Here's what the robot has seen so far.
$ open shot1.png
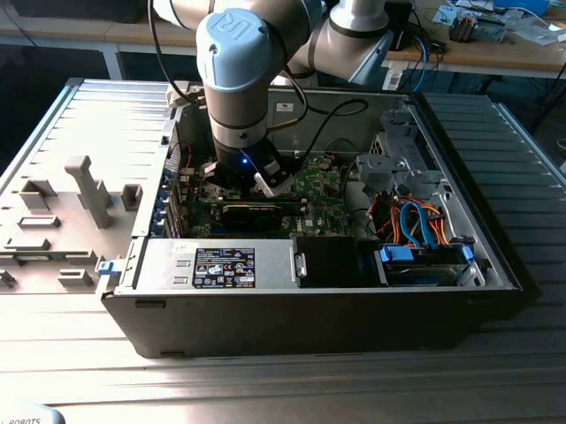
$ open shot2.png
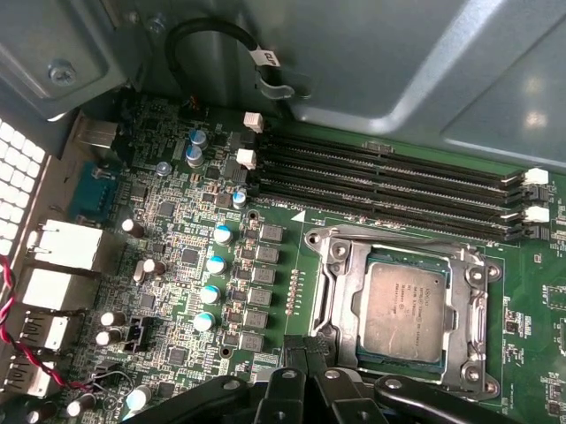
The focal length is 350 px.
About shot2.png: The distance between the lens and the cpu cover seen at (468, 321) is 17 cm.
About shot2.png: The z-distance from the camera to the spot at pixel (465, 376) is 16 cm.
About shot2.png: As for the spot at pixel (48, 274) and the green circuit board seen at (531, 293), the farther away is the green circuit board seen at (531, 293).
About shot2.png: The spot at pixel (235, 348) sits 16 cm from the camera.
